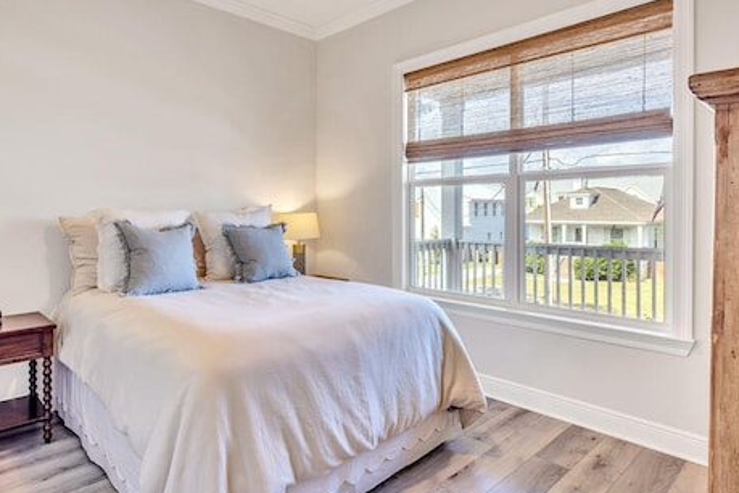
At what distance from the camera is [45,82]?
2.55 meters

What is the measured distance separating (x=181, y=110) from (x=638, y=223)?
299cm

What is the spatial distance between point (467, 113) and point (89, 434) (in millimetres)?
2929

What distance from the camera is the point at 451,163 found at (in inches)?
135

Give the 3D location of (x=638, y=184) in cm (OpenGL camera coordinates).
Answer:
(143, 34, -267)

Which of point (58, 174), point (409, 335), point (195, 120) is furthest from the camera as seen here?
point (195, 120)

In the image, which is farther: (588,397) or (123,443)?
(588,397)

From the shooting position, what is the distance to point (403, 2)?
3.44 meters

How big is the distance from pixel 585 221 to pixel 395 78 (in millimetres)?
1703

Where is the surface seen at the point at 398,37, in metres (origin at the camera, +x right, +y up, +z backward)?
(0.21, 1.61, -3.52)

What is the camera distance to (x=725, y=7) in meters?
2.28

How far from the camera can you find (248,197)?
146 inches

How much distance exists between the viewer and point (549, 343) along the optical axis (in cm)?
296

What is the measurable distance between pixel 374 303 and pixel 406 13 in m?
2.40

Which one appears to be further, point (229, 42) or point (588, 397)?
point (229, 42)

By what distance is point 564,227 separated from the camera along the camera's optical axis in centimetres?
293

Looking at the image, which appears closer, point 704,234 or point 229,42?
point 704,234

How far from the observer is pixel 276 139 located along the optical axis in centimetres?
389

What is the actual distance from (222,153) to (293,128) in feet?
2.53

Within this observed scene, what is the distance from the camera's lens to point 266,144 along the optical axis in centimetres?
382

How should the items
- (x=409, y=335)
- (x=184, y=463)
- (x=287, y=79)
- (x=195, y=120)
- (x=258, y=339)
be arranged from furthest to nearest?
(x=287, y=79) → (x=195, y=120) → (x=409, y=335) → (x=258, y=339) → (x=184, y=463)

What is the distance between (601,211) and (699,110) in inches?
26.7

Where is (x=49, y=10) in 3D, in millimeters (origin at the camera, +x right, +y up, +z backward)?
(-1948, 1433, -2541)
